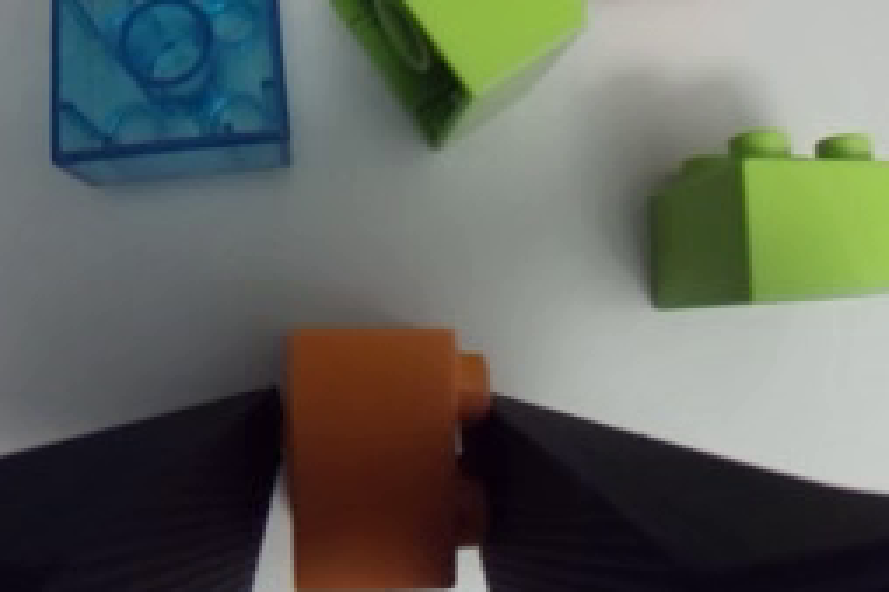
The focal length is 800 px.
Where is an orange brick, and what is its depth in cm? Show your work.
Position in the image: (376, 443)
Edges: (288, 462), (463, 462)
Span in the image = 463 - 288 = 175 px
Physical span ≈ 2.0 cm
Distance from the camera = focal length * physical span / span in the image = 800 * 2.0 / 175 = 9.1 cm
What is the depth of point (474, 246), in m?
0.12
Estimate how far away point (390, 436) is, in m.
0.09
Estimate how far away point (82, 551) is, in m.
0.04
